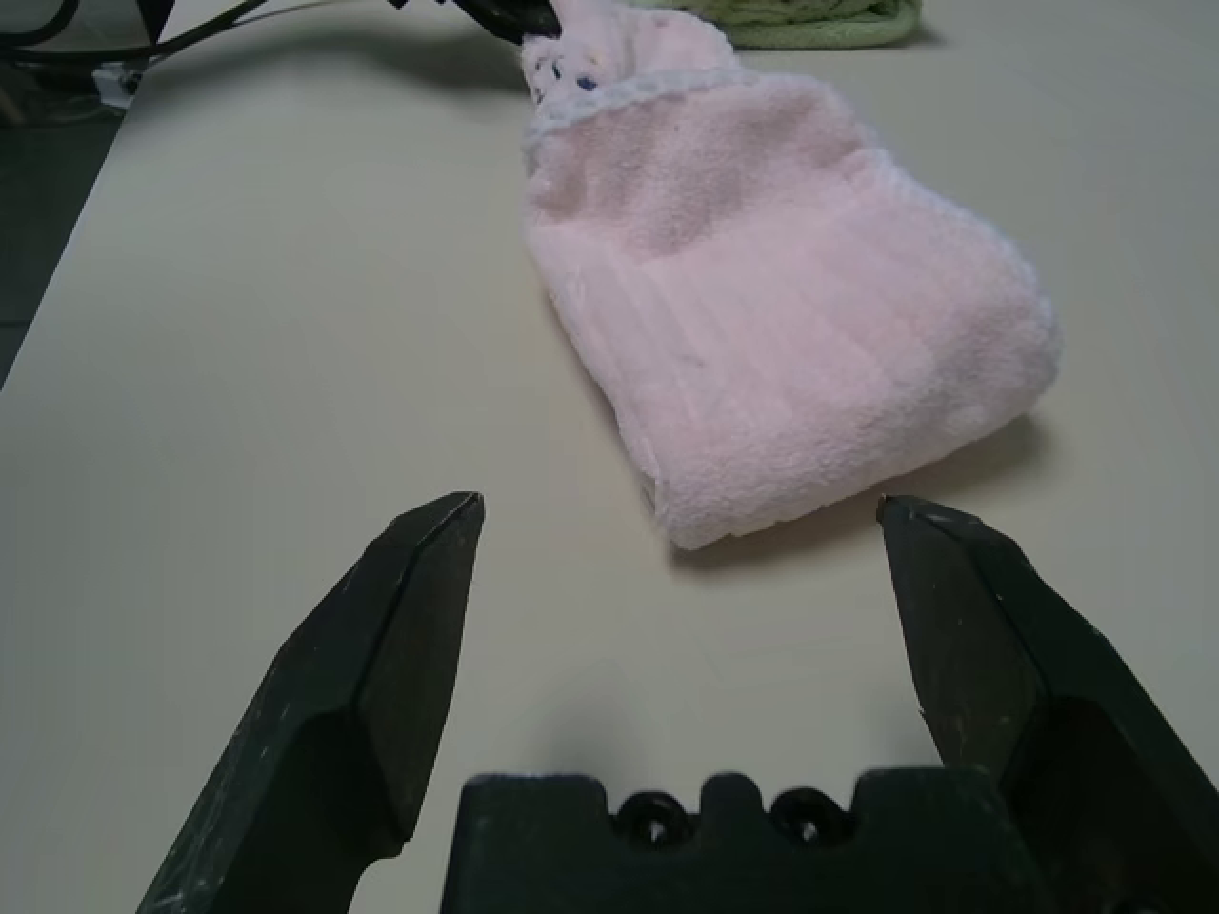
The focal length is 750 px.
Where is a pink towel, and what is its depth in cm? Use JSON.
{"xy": [797, 324], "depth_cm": 21.2}
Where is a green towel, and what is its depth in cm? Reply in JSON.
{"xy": [858, 33], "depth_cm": 43.5}
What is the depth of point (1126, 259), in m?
0.308
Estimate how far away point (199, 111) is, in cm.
36.8
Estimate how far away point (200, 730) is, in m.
0.168
